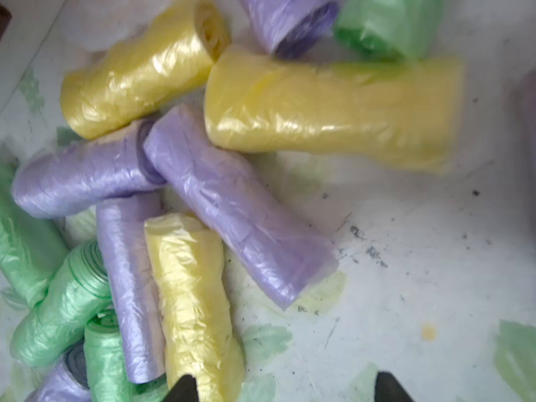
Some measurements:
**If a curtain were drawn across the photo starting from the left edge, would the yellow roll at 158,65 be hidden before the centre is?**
yes

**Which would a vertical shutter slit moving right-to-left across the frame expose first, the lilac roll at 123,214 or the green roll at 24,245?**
the lilac roll

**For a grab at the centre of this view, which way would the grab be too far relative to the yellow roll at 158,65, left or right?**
right

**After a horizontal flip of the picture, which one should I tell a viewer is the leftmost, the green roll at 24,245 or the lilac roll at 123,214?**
the lilac roll

